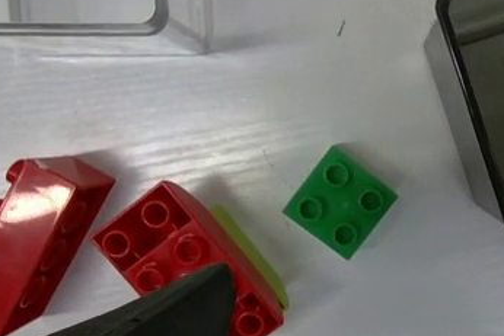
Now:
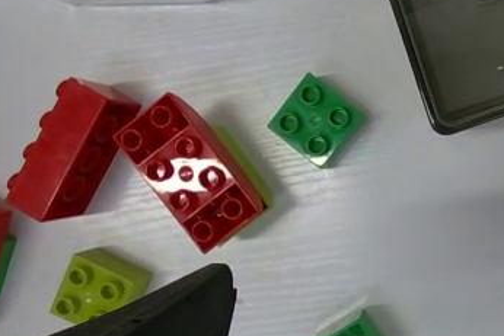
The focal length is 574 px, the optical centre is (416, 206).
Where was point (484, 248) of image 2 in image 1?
out of view
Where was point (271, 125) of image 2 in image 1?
[288, 211]
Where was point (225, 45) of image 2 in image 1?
[221, 107]
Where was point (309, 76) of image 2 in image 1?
[333, 150]
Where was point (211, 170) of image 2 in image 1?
hidden
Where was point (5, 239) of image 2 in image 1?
out of view
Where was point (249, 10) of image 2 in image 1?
[251, 65]
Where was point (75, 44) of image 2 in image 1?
[23, 105]
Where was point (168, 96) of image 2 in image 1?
[162, 186]
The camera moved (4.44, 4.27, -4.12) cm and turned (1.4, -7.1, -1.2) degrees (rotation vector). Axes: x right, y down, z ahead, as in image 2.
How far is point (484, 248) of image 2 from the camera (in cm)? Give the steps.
Match in image 1: out of view, so can't triangulate
Depth: about 28.0 cm
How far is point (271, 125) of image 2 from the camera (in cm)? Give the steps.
Match in image 1: (288, 211)
Lens distortion: small
With the camera's turn undone = (288, 211) rotated by (-1.4, 7.1, 1.2) degrees = (361, 223)
Shift in y = 223 - 125 = 98 px
Pixels from centre = 223 - 206 = 17 px
Depth = (focal length * move down - pixels from centre * move ahead) / shift = (574 * 4.27 - 17 * (-4.12)) / 98 = (2450.98 - (-70.04)) / 98 = 2521.02 / 98 = 25.7 cm
